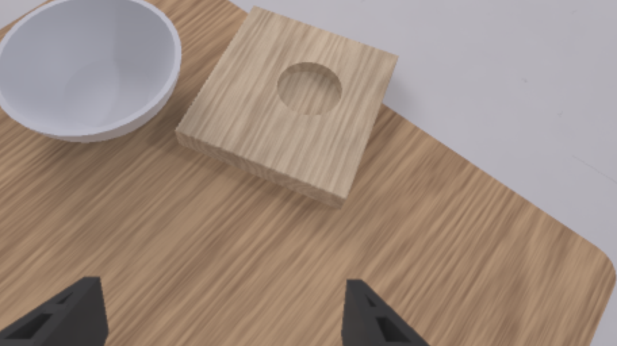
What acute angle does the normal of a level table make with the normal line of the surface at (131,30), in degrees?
57 degrees.
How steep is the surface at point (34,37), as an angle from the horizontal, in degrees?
70 degrees.
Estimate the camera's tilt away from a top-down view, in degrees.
26 degrees.
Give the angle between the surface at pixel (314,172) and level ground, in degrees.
0 degrees.
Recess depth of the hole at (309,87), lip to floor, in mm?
8 millimetres.
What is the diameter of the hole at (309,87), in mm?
35 millimetres.
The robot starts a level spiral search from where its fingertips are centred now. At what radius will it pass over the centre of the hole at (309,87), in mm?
126 millimetres.
